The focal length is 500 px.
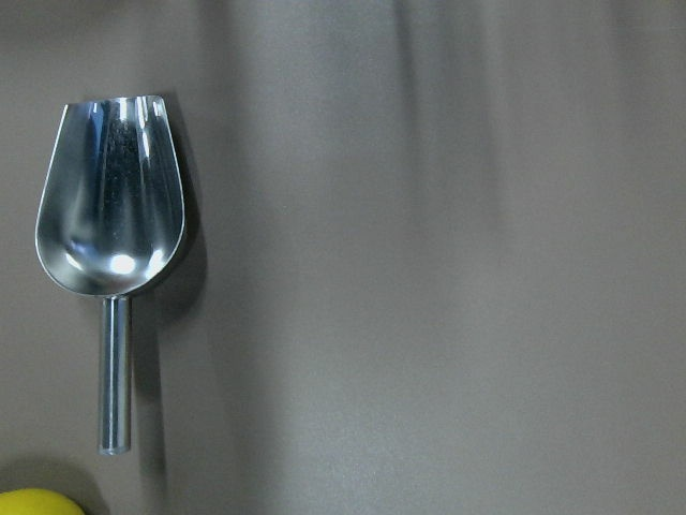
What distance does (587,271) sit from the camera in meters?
0.343

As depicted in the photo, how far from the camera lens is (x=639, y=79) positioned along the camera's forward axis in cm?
34.4

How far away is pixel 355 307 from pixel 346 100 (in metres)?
0.146

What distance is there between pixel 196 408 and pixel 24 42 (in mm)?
294

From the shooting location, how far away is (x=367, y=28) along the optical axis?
0.352m

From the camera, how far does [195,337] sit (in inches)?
13.82

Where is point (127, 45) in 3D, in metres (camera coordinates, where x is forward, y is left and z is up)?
(0.357, 0.157, 0.152)

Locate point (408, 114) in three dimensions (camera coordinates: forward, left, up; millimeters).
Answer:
(349, -45, 100)

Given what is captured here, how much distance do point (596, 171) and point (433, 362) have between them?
174mm

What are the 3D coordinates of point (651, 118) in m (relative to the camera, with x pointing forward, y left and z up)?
(0.343, -0.213, 0.095)

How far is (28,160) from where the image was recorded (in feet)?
1.175

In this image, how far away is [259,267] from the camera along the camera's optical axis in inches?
13.81

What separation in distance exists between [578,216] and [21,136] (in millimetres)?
401

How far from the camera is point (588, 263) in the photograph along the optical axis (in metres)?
0.343

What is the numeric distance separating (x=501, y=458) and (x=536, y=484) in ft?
0.097

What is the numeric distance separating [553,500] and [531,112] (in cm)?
26.9

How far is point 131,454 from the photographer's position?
35.0 centimetres

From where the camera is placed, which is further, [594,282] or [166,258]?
[594,282]

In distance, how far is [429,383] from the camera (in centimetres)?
34.5

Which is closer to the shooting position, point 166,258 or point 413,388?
point 166,258
